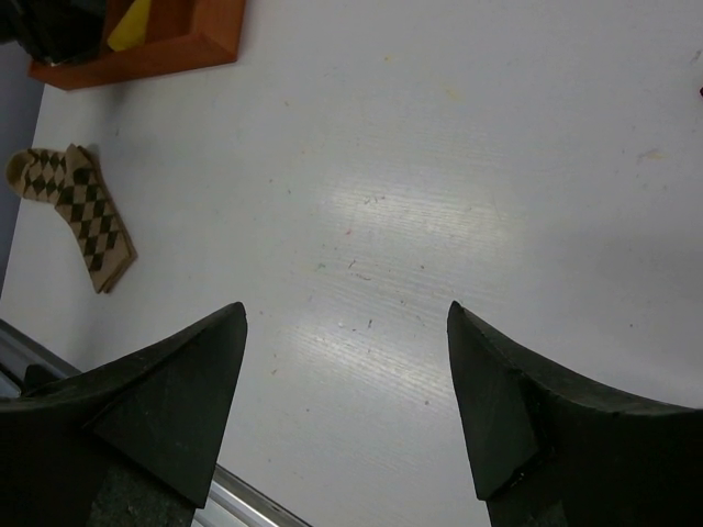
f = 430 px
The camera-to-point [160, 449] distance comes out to 3 inches.
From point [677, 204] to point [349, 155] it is 9 inches.
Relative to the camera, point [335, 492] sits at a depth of 14 inches.
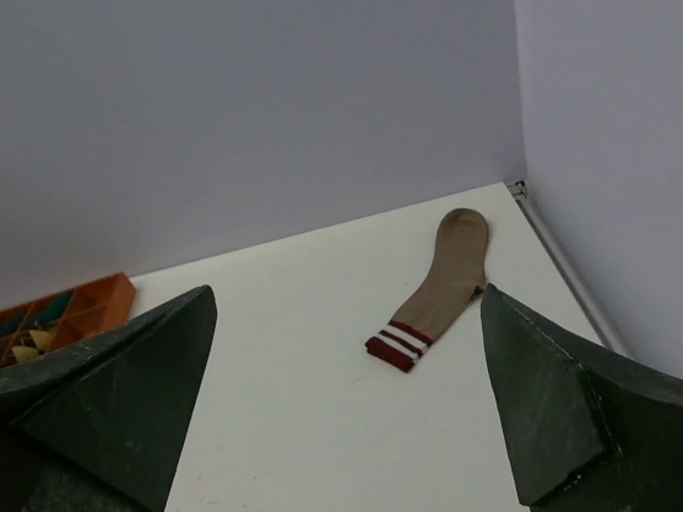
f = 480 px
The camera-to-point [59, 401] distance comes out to 3 inches.
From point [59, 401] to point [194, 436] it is 24 inches.
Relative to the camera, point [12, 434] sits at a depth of 3 inches.
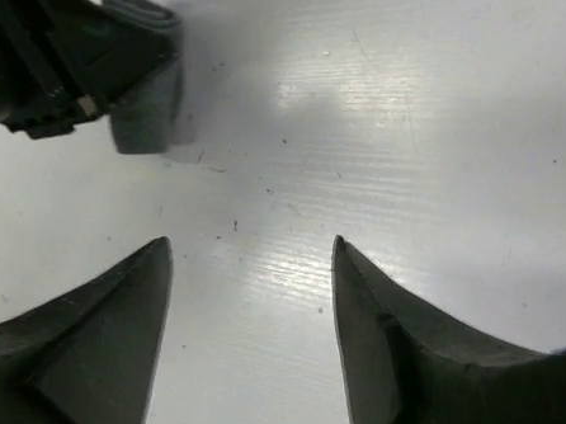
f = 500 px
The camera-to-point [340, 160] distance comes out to 11 inches.
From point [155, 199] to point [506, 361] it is 12 inches.
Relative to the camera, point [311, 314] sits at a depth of 12 inches.
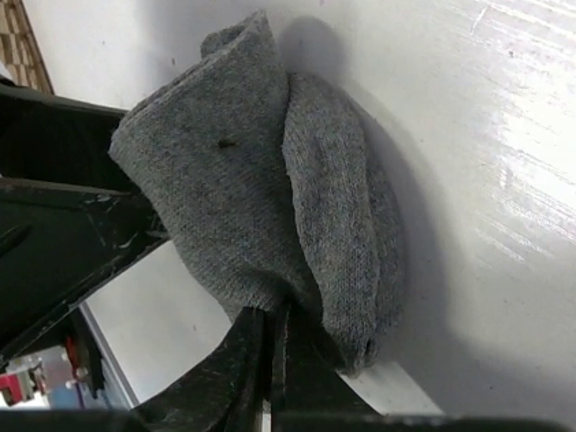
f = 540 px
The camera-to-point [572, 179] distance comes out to 4 inches.
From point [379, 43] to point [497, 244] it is 2 inches.
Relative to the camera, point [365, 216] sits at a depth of 5 inches.
